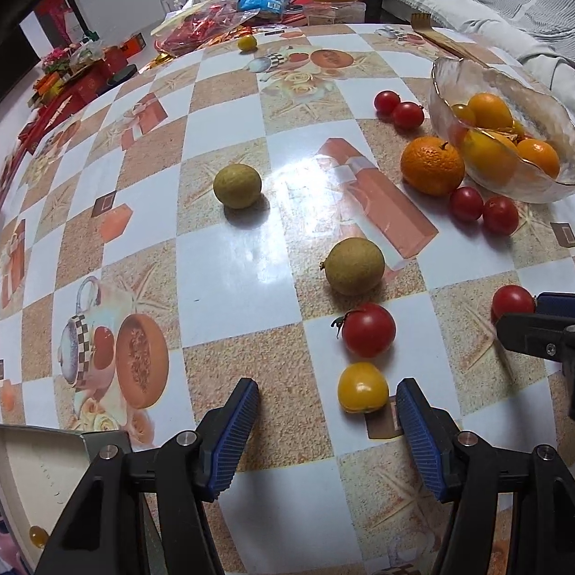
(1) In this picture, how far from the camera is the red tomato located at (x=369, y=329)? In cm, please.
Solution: 11.4 centimetres
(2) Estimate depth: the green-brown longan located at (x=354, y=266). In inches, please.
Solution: 4.6 inches
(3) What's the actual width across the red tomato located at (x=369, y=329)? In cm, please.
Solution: 2.3 centimetres
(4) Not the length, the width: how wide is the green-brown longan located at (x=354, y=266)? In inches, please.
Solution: 1.1 inches
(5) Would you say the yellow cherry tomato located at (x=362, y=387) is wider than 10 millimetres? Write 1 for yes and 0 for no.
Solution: 1
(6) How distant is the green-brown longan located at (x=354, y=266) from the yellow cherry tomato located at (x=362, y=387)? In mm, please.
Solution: 50 millimetres
